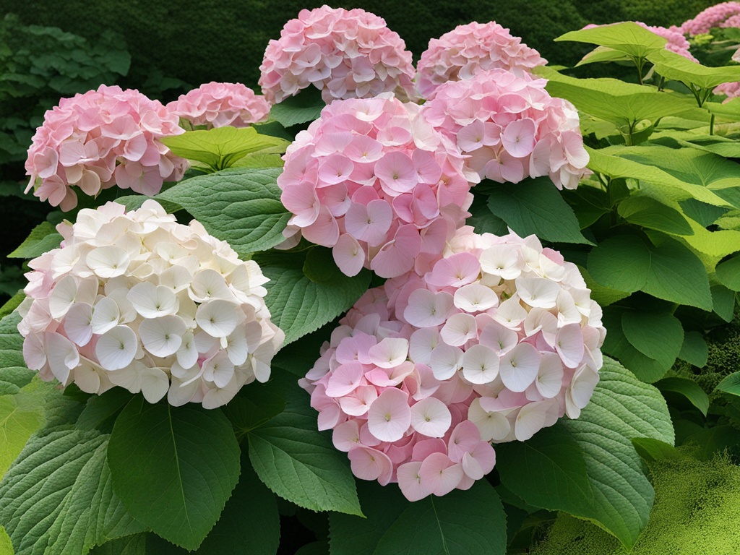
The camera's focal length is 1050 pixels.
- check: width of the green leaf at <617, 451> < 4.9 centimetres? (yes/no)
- no
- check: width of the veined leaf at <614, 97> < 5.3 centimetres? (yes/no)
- no
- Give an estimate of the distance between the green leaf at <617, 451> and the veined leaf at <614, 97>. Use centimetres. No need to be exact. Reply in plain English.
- Straight-line distance, the green leaf at <617, 451> to the veined leaf at <614, 97>: 36 centimetres.
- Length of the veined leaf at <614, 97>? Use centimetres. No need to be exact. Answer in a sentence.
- The longest side of the veined leaf at <614, 97> is approximately 15 centimetres.
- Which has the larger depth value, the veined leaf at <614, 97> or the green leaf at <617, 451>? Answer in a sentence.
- For the veined leaf at <614, 97> versus the green leaf at <617, 451>, the deeper object is the veined leaf.
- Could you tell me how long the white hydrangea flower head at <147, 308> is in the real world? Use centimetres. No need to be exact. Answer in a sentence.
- The physical length of the white hydrangea flower head at <147, 308> comes to roughly 17 centimetres.
